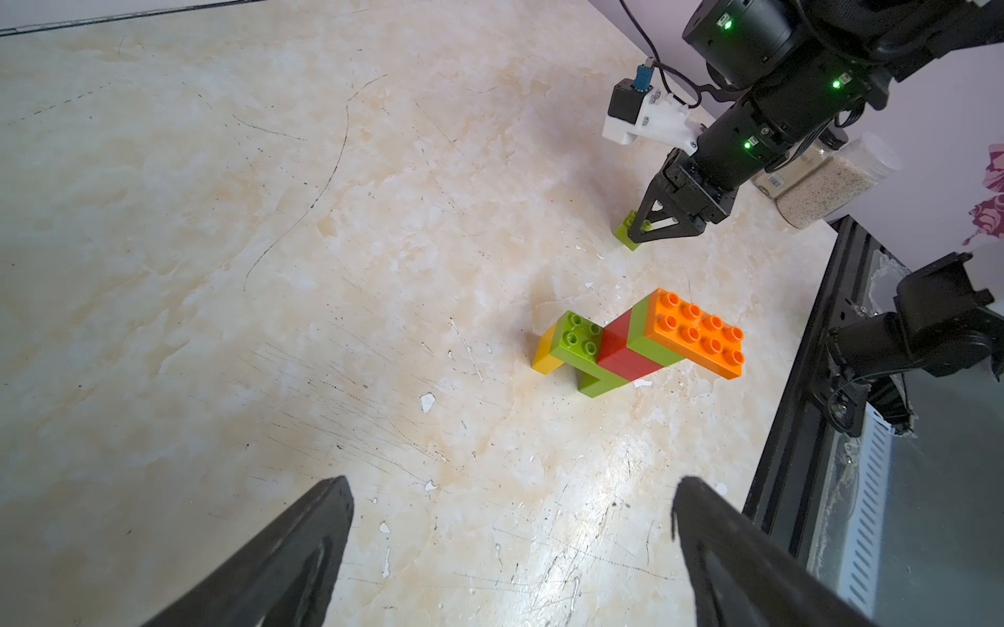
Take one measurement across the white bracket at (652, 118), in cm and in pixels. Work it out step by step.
Actual span ≈ 4.6 cm
Opposite edges: (649, 138), (657, 89)
Span in pixels = sqrt((657 - 649)^2 + (138 - 89)^2) = 50 px
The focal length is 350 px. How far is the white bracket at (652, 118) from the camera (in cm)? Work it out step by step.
Distance from the camera = focal length * actual span / span in pixels = 350 * 4.6 / 50 = 32.2 cm
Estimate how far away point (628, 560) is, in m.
0.267
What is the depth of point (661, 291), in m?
0.225
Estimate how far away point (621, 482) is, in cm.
29.1
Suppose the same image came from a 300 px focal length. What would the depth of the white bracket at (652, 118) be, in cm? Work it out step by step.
Distance from the camera = focal length * actual span / span in pixels = 300 * 4.6 / 50 = 27.6 cm
